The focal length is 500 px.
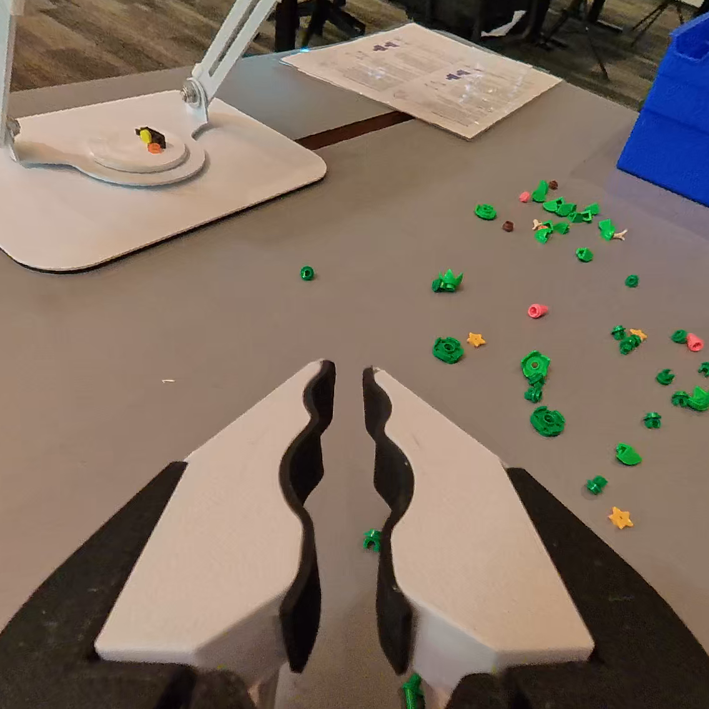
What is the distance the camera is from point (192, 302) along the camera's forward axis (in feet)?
0.88

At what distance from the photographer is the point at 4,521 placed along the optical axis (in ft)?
0.56

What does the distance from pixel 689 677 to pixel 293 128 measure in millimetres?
456

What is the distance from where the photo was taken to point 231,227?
0.33 metres

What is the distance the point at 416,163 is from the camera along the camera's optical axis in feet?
1.43

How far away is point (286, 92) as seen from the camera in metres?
0.50

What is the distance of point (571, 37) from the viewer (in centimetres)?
395.4

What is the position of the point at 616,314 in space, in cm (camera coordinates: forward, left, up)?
(32.5, -16.6, 2.2)

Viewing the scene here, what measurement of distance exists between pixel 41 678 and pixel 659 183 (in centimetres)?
56.5

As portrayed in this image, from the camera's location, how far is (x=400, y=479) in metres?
0.10

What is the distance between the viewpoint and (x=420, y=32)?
72.0 cm

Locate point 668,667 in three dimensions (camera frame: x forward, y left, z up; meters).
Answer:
(0.058, -0.039, -0.039)

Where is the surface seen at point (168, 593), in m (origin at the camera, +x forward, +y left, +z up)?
(0.067, 0.026, -0.034)

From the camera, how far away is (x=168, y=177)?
337 mm
